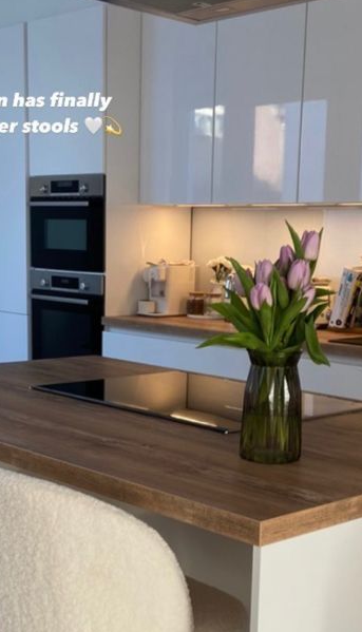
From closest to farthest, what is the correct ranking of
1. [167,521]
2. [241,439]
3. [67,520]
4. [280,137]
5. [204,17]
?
[67,520]
[241,439]
[167,521]
[204,17]
[280,137]

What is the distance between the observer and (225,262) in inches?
187

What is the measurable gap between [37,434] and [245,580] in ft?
1.74

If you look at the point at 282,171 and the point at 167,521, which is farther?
the point at 282,171

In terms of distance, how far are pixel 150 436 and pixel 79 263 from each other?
117 inches

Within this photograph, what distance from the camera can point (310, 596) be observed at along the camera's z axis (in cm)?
145

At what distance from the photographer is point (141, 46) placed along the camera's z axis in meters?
4.80

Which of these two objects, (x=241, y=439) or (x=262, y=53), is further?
(x=262, y=53)

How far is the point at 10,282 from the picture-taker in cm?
526

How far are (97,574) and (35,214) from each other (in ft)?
12.5

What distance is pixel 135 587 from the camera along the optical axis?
4.67 feet

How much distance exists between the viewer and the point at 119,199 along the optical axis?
4.74m

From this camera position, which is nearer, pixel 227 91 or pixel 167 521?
pixel 167 521

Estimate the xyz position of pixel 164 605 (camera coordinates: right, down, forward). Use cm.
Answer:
(-3, 45, 145)

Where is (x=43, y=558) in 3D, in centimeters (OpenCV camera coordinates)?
(-21, 38, 145)

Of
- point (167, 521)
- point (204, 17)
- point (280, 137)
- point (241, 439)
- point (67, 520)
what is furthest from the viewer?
point (280, 137)

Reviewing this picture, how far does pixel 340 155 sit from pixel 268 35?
65 cm

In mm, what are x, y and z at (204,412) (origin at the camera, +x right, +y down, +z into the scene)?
(53, 220, 2166)

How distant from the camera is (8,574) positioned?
1.52m

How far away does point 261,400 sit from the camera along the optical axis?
64.7 inches

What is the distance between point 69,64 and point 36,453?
3.40 m

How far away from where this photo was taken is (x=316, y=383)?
375cm

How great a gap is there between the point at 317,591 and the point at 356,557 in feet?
0.32
